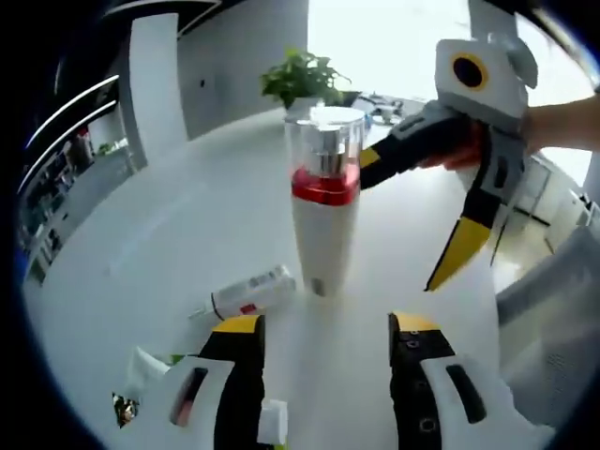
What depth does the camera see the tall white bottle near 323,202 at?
Depth: 4.4 in.
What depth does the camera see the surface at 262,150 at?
Depth: 21.0 in.
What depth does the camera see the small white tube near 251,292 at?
Depth: 6.7 in.
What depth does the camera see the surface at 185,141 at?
Depth: 81.7 in.
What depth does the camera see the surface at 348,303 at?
Depth: 7.5 in.
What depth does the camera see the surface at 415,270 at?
Depth: 8.5 in.
